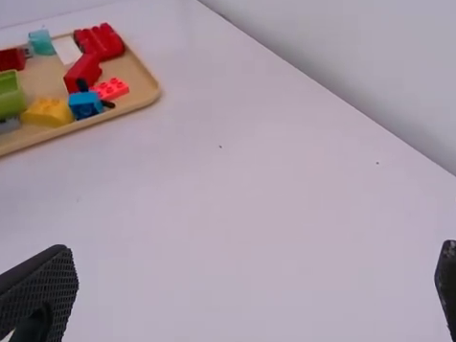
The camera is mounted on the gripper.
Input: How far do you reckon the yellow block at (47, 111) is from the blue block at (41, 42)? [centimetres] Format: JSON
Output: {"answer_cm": 19.8}
